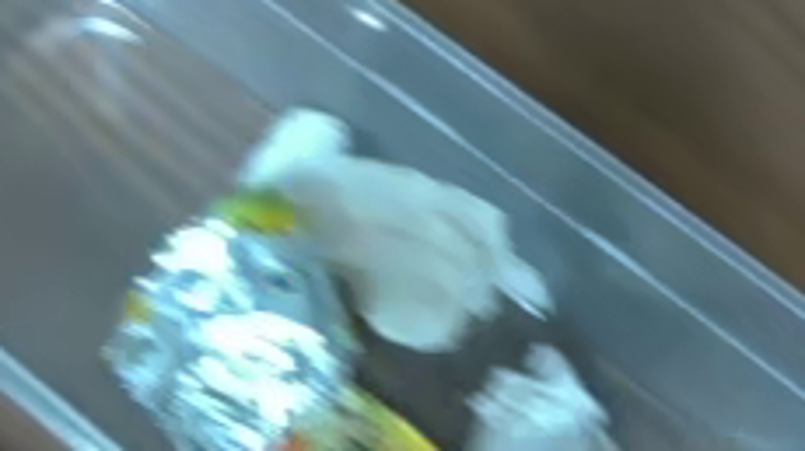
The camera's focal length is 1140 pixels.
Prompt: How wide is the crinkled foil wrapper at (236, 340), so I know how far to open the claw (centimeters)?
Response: 6.6

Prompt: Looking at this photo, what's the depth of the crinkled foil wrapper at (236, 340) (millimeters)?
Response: 313

